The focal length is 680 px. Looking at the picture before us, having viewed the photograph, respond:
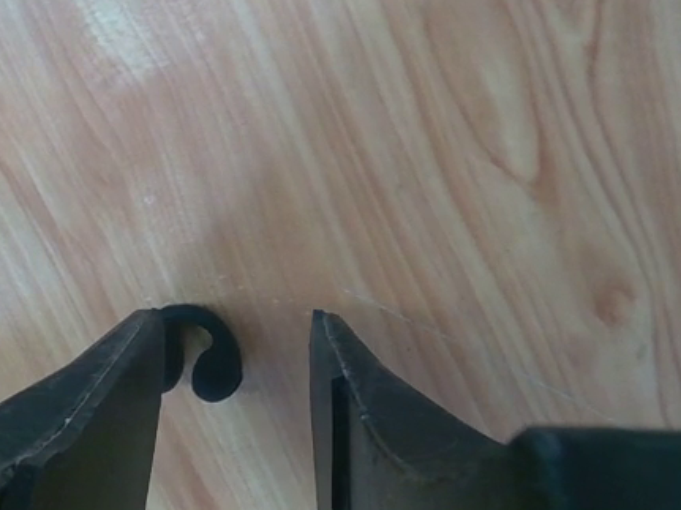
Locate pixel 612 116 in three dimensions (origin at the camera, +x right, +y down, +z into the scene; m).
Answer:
(0.051, -0.026, 0.135)

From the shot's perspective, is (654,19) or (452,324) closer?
(654,19)

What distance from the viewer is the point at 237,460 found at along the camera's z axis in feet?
0.57

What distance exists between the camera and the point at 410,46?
13.6 cm

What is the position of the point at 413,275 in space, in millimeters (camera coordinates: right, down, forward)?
(15, 4, 151)

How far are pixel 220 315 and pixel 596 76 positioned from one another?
0.09 m

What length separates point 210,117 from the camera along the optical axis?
146mm

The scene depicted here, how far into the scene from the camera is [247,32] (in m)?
0.14

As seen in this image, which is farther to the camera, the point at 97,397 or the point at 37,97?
the point at 37,97

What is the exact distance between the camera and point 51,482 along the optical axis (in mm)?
71

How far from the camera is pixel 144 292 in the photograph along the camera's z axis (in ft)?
0.53

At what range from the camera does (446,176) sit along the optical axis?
0.14m

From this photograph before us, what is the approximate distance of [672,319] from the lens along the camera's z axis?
0.15 m

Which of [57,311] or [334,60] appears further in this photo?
[57,311]

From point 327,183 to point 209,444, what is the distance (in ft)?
0.25

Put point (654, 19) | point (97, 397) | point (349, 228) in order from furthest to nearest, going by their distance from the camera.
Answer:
point (349, 228), point (654, 19), point (97, 397)

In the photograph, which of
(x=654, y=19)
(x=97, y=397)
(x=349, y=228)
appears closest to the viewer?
(x=97, y=397)

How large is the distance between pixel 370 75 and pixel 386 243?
0.04 metres

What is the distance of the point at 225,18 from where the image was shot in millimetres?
139

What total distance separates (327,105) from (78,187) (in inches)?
2.50

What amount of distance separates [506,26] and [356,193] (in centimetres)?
4.4

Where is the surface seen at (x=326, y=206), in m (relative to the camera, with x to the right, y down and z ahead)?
(-0.003, -0.011, 0.149)
